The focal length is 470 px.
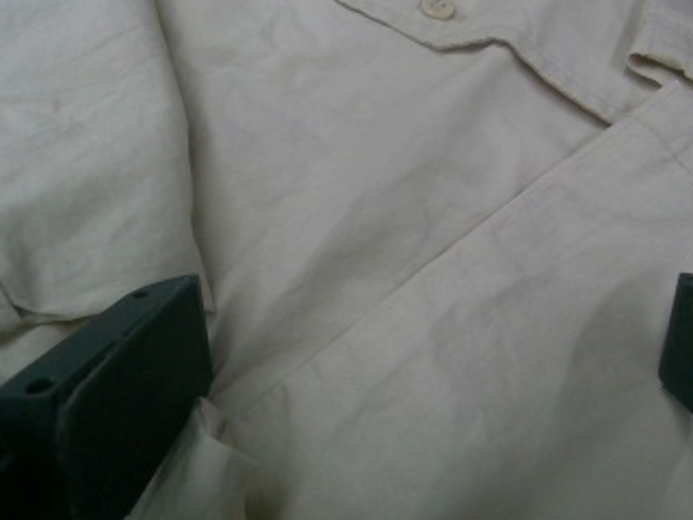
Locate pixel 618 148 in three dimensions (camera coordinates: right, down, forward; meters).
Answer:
(0.064, -0.026, 0.106)

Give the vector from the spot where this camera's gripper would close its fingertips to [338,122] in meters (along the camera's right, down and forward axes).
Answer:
(-0.021, -0.043, 0.011)

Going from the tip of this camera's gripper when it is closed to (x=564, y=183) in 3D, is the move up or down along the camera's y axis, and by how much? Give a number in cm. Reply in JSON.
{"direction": "up", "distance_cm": 2.6}

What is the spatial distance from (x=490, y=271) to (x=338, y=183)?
0.134ft

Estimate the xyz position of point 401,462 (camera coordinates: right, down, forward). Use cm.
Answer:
(1.0, 3.7, 8.5)

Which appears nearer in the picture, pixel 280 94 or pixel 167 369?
pixel 167 369

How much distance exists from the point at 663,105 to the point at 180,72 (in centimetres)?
13.1

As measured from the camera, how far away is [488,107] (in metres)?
0.117

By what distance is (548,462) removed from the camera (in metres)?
0.084

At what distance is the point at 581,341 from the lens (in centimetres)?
9.3

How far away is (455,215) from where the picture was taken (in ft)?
0.350

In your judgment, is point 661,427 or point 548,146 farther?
point 548,146

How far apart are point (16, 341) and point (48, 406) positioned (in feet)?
0.128

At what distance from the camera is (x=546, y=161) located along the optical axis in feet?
0.368

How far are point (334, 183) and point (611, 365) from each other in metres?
0.072

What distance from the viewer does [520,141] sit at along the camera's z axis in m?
0.114

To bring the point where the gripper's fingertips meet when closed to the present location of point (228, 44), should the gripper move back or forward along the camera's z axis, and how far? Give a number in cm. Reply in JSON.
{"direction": "forward", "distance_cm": 2.7}

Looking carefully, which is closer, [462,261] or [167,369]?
[167,369]

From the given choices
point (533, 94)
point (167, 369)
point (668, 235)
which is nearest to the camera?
point (167, 369)

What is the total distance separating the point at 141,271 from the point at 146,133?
37mm

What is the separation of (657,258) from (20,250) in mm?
126

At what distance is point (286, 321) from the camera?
0.323 feet

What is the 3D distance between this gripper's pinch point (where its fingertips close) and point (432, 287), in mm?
13

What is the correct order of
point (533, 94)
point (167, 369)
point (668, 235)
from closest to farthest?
point (167, 369) < point (668, 235) < point (533, 94)

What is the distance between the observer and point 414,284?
0.100 metres

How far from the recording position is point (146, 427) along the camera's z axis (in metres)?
0.069

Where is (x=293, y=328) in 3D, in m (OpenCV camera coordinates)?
(-0.011, 0.014, 0.098)
